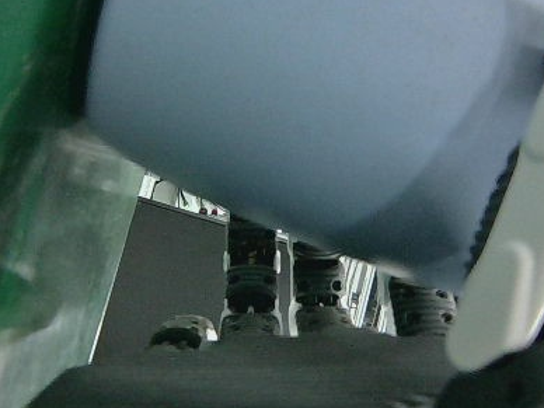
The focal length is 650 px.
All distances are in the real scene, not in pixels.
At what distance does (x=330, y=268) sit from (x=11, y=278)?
0.387 feet

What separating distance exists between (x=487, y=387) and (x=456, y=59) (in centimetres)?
5.4

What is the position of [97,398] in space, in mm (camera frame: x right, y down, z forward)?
(-26, 28, 96)

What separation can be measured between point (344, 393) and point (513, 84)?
0.057 meters

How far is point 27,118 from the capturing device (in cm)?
10.5

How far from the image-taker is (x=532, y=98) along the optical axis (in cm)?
10.7

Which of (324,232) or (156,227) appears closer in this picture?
(324,232)

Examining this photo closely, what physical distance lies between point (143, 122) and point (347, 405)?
6.3 centimetres

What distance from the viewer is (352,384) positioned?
3.95 inches

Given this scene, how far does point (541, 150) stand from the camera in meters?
0.085

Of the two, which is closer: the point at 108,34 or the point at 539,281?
the point at 539,281

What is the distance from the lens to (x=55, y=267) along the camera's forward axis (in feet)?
0.507

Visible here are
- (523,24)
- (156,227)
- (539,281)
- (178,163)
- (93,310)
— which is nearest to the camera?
(539,281)

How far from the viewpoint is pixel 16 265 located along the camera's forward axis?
0.407ft

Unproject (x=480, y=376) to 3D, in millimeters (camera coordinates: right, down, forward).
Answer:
(25, 21, 80)

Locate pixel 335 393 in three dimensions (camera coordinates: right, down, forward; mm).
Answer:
(9, 28, 97)

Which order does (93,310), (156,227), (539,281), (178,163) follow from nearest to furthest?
(539,281) < (178,163) < (93,310) < (156,227)

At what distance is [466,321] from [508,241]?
0.46 inches

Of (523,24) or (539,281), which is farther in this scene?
(523,24)

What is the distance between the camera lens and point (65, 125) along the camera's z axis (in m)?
0.127

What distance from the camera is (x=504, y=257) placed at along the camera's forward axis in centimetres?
8.2

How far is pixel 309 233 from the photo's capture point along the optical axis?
0.430 ft

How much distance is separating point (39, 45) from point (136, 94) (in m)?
0.024
